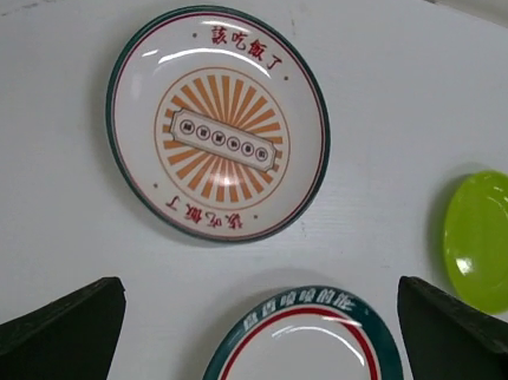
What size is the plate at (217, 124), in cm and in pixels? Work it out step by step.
Real span ~ 17.7 cm
Edge pixels: (217, 7), (217, 240)
Span in the image = 240 - 7 = 233 px
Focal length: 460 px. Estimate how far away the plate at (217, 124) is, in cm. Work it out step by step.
Distance from the camera = focal length * real span / span in the image = 460 * 17.7 / 233 = 34.9 cm
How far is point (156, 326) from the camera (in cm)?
33.3
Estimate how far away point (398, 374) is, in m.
0.41
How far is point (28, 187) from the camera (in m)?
0.30
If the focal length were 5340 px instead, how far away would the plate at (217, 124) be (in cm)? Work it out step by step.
Distance from the camera = focal length * real span / span in the image = 5340 * 17.7 / 233 = 405.7 cm
